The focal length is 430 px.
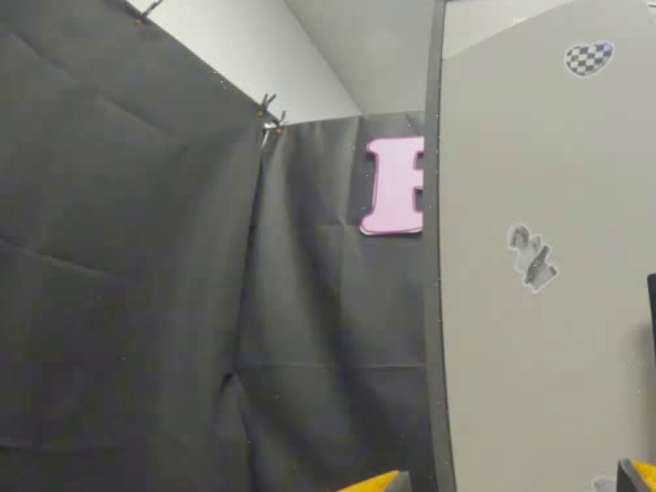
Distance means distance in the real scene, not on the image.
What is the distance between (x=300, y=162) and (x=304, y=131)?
0.08 meters

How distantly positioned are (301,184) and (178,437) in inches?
23.48

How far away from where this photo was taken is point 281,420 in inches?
29.49

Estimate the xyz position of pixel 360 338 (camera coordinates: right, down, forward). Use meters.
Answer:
(0.052, 0.185, 0.729)

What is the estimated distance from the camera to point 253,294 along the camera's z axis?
81.8 centimetres

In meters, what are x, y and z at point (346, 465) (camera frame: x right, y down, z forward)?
(-0.004, 0.457, 0.692)

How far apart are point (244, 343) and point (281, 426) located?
190mm

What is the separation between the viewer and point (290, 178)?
856 millimetres

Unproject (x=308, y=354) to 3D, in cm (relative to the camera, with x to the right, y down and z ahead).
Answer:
(-4.6, 22.1, 75.5)

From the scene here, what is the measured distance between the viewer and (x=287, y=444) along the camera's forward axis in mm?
737

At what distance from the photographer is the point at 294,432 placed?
736mm

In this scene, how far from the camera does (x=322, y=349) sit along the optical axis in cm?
74.8

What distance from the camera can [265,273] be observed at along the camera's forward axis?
0.82 meters

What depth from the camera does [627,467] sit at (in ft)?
0.32

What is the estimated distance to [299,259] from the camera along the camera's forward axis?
31.57 inches
